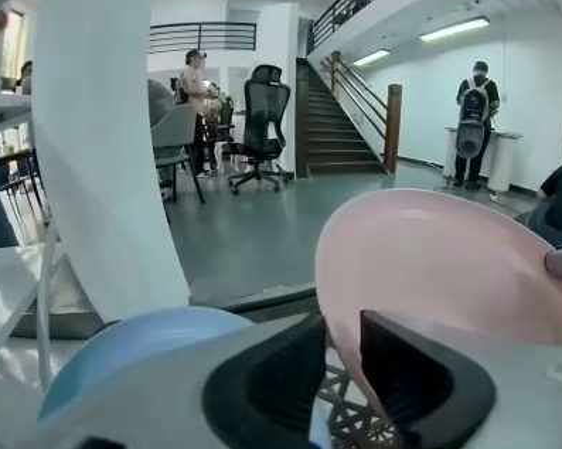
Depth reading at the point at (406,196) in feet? 0.5 ft
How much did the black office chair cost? The photo can't tell me that.
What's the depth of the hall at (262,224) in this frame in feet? 4.7 ft
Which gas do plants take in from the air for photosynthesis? Carbon dioxide
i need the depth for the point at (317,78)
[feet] 14.0 ft
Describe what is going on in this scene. A gripper with black fingers is at a pink plate, with a blue, round-edged item lower down on the left. Behind them is a bright room with a grey floor, a black office chair and a staircase with a wooden railing. A few people are around the room, including one standing on the right in dark clothes and a cap.
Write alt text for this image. A gripper's black fingers at a pink plate in a bright room with a staircase and several people in the background.
